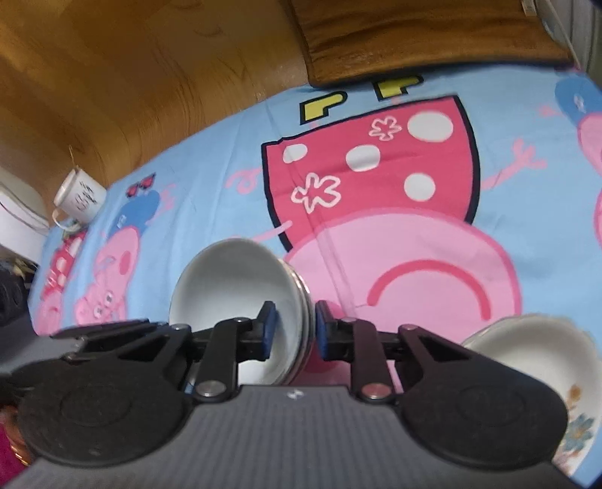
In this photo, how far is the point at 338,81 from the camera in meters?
0.279

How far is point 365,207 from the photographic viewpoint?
0.200 m

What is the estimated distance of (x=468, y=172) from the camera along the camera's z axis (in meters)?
0.173

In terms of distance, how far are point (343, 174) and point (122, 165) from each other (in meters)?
0.448

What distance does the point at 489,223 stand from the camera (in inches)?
5.99

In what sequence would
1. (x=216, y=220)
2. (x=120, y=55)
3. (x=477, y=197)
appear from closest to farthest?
(x=477, y=197) → (x=216, y=220) → (x=120, y=55)

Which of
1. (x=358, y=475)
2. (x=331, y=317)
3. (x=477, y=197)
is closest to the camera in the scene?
(x=358, y=475)

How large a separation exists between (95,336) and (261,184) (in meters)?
0.196

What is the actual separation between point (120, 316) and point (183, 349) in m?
0.264

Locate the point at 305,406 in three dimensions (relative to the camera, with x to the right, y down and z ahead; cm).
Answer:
(0.3, 3.5, 5.2)

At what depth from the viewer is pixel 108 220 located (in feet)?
1.316

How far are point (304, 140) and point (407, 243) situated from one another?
15.0 centimetres

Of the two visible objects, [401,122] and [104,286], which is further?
[104,286]

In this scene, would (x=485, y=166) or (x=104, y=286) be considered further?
(x=104, y=286)

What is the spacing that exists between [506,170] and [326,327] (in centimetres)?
17.8

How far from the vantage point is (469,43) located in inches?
8.53

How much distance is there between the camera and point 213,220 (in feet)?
0.881

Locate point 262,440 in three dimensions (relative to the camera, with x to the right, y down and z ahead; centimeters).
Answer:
(-0.5, 3.6, 4.2)

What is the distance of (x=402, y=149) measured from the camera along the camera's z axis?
0.684 feet

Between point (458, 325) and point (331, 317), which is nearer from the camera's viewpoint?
point (331, 317)

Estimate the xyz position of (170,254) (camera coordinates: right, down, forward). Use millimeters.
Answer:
(-129, 15, 277)

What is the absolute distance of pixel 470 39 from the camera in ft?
0.724

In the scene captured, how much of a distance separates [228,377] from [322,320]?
0.055 metres
